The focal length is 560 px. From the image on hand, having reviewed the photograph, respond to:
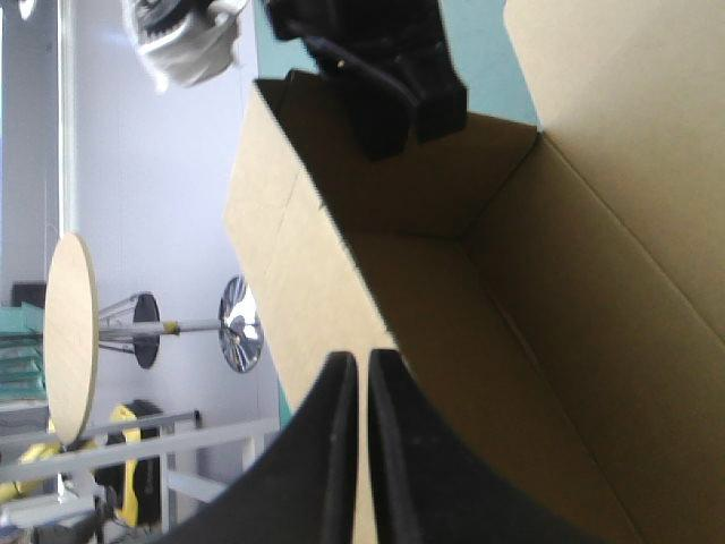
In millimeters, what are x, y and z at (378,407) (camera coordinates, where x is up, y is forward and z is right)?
(-27, 92, 3)

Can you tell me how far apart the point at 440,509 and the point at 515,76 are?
38.2cm

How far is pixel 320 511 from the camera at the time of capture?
0.064 m

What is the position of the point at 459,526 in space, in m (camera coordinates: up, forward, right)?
(-0.030, 0.060, 0.011)

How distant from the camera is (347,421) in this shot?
0.089 metres

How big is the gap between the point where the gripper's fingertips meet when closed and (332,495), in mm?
52

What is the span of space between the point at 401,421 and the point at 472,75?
15.27 inches

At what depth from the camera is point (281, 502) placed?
0.066 m

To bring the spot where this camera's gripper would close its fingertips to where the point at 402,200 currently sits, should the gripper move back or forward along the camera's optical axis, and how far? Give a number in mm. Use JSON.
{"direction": "forward", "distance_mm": 194}

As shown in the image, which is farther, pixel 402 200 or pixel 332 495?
pixel 402 200

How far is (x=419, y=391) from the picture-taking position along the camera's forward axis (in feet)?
0.321

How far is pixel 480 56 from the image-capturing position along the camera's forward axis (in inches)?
16.77

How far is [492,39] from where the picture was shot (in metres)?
0.418

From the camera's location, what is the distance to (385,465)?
7.9 cm

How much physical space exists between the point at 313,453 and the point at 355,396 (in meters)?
0.025

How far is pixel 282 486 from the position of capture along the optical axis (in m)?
0.070

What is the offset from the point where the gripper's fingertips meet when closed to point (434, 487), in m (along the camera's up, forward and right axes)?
(0.002, -0.051, 0.008)

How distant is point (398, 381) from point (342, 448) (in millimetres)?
22

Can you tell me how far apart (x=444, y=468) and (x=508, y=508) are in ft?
0.037

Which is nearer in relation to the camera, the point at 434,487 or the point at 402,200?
the point at 434,487

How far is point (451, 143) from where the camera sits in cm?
28.9

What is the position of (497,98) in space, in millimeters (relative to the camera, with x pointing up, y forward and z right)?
(107, 413, 103)
